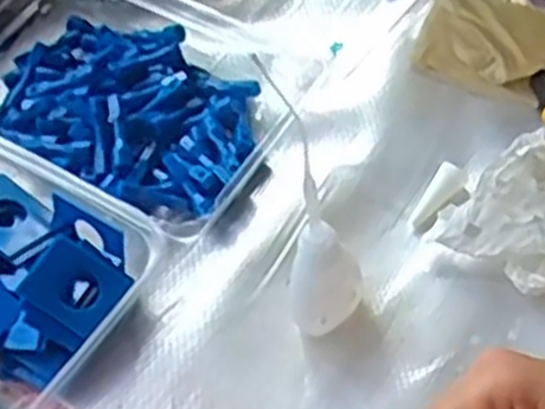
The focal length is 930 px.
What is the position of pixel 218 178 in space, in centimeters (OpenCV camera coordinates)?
(-2.5, -1.2, 45.1)

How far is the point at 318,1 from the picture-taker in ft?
1.75

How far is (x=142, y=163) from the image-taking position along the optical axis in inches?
18.29

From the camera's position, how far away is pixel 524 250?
40.2 cm

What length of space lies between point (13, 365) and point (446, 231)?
197 mm

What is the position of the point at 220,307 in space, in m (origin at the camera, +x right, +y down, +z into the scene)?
(-0.023, 0.047, 0.426)

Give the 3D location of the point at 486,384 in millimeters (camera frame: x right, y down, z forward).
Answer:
(74, 62, 313)

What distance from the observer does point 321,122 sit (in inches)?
18.64

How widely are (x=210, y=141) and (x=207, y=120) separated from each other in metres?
0.01

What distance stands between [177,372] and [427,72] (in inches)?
7.93

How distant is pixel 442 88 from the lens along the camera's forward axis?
1.569 ft

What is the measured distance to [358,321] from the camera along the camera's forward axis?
0.41 metres

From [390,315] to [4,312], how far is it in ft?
0.55

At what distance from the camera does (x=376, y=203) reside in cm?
44.6

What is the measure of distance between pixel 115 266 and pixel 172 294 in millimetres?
29

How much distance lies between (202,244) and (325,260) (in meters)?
0.10

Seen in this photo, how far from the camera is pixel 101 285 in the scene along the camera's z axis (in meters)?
0.42

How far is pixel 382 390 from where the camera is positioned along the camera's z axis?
392 millimetres
